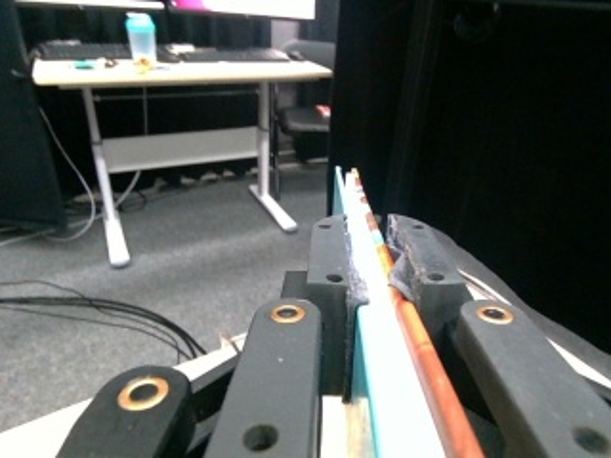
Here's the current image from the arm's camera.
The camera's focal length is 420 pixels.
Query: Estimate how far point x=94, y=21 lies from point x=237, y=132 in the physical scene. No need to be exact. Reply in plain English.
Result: Going straight from point x=237, y=132 to point x=94, y=21 covers 76 centimeters.
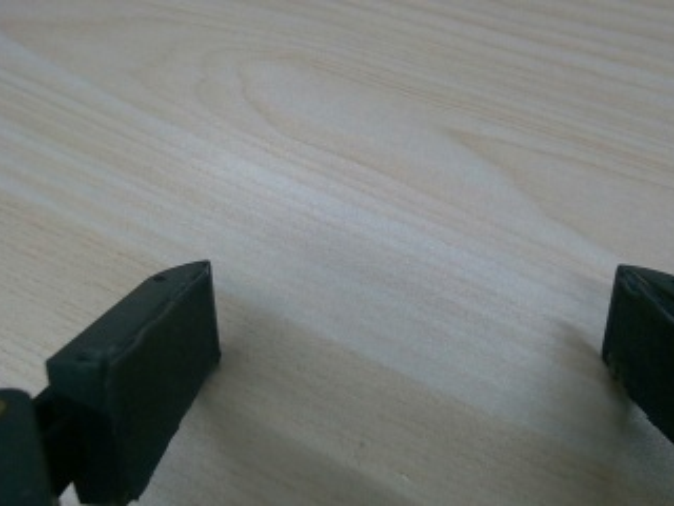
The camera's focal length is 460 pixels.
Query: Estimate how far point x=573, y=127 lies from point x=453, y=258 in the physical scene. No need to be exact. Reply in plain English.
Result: Going straight from point x=453, y=258 to point x=573, y=127 covers 6 centimeters.
